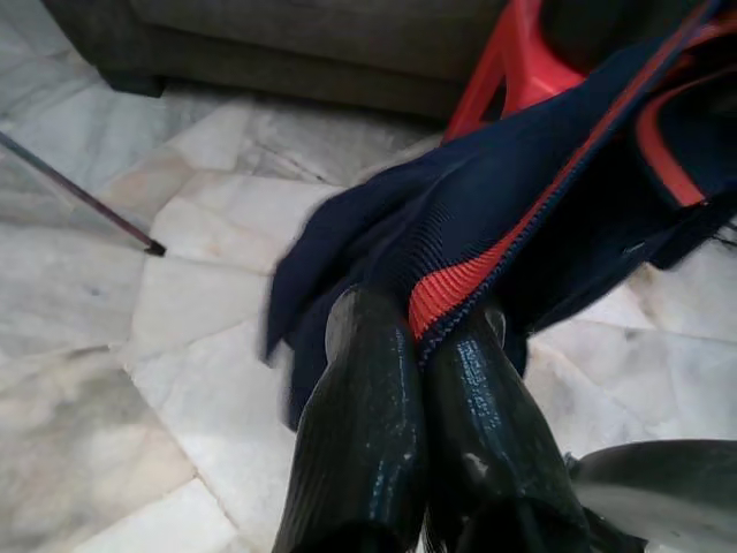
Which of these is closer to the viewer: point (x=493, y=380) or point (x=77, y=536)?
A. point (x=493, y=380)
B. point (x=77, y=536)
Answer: A
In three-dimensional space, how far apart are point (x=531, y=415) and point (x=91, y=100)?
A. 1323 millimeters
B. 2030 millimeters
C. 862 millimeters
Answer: A
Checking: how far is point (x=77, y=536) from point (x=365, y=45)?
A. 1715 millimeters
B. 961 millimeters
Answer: B
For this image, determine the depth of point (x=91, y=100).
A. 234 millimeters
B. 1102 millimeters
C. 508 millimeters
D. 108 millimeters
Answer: B
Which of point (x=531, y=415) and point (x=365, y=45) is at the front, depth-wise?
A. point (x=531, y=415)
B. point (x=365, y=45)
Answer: A
